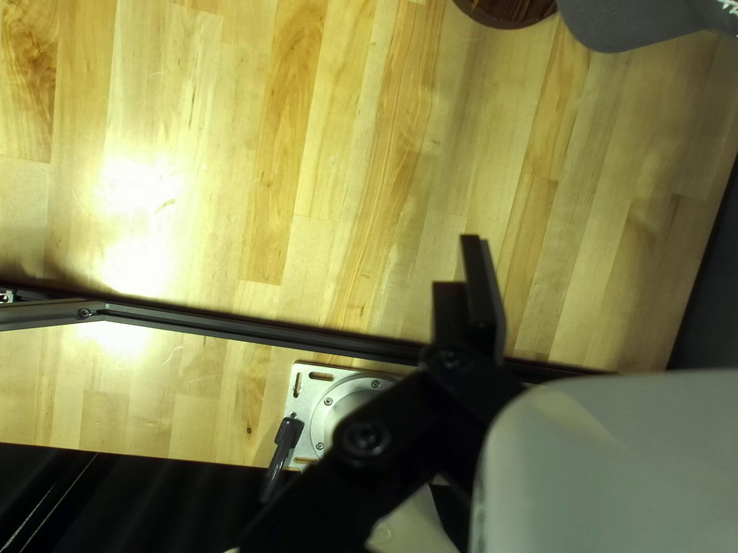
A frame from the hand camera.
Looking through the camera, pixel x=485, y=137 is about 57 centimetres away.
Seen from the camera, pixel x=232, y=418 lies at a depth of 62 centimetres.
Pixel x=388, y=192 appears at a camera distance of 58 centimetres.
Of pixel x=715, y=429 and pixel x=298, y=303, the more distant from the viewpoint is pixel x=298, y=303.
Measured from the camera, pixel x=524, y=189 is 59 centimetres away.
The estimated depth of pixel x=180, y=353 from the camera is 60 centimetres.
